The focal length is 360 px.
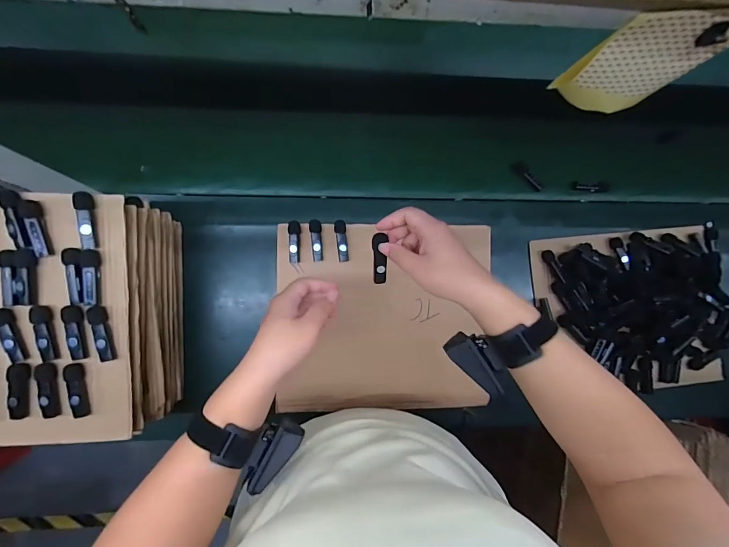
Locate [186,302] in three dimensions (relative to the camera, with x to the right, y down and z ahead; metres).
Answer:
(-0.301, 0.050, 0.608)

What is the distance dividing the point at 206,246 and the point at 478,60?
614mm

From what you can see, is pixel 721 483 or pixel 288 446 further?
pixel 721 483

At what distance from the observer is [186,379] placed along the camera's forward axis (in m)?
0.587

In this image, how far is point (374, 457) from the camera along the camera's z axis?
326mm

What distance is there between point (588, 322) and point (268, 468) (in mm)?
585

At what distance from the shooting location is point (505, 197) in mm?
642

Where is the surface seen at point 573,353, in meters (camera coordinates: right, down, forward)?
(0.190, 0.073, 0.326)

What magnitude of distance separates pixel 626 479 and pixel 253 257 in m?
0.557

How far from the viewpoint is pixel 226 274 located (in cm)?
61.7

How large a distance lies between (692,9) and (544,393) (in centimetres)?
30.8

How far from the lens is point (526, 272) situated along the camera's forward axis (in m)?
0.656

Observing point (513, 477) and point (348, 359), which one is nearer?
point (348, 359)

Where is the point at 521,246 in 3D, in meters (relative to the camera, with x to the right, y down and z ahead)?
(0.287, -0.049, 0.655)

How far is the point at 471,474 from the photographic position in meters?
0.367

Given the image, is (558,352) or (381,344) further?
(381,344)

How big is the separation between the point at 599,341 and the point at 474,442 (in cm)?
39.3

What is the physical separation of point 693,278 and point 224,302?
0.801 metres

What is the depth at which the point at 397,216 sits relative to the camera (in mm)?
398

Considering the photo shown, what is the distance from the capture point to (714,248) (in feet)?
2.219

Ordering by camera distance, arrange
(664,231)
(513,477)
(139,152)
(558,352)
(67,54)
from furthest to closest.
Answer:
(513,477), (664,231), (139,152), (67,54), (558,352)

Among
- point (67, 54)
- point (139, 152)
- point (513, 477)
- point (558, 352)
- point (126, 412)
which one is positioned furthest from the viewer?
point (513, 477)

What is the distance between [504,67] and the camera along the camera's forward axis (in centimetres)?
66.9
